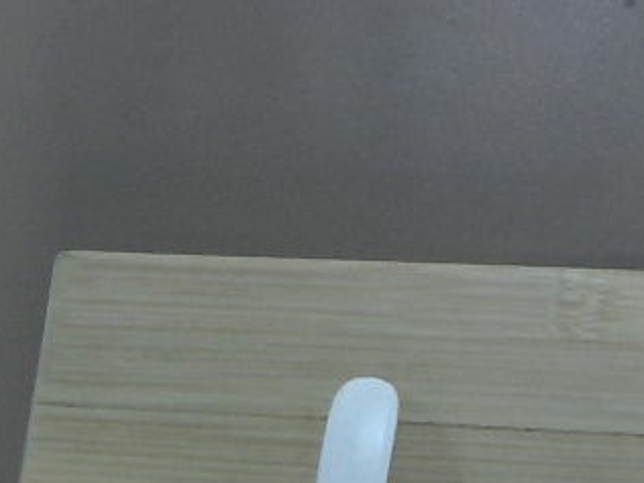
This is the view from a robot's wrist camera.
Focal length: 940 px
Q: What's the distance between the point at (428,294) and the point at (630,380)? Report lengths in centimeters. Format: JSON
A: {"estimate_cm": 5.6}
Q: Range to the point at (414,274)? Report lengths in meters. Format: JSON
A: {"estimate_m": 0.251}
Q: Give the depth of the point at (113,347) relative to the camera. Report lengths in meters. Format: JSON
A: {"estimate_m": 0.259}
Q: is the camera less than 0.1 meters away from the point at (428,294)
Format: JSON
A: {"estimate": false}
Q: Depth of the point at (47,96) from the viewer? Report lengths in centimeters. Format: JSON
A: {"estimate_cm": 29.5}
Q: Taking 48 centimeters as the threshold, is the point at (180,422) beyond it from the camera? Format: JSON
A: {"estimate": false}
